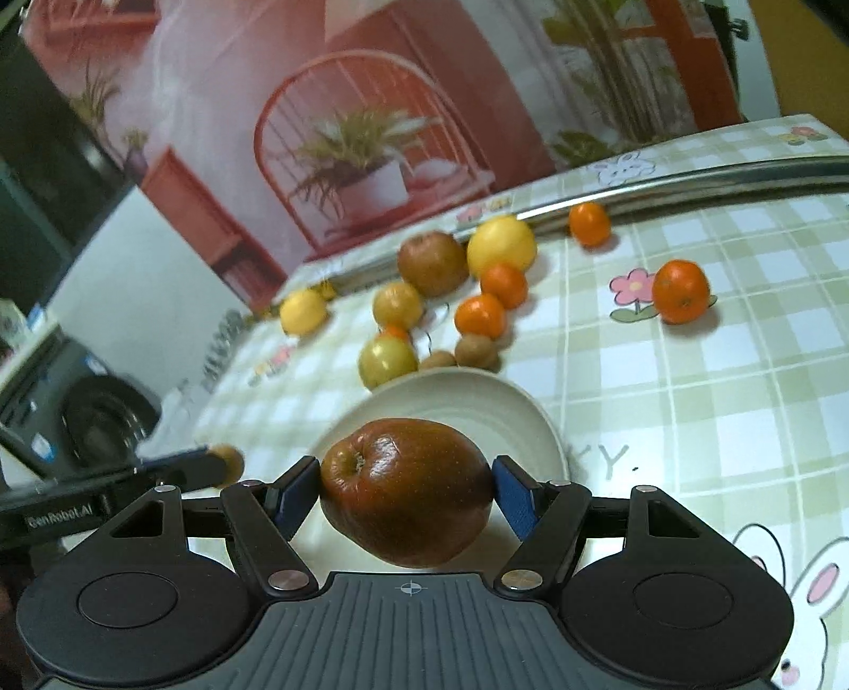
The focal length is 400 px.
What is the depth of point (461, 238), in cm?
39.3
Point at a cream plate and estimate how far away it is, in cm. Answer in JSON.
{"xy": [510, 420], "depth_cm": 22.3}
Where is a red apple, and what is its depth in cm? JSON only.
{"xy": [406, 491], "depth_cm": 11.6}
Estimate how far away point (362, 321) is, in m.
0.439
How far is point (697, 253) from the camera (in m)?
0.228
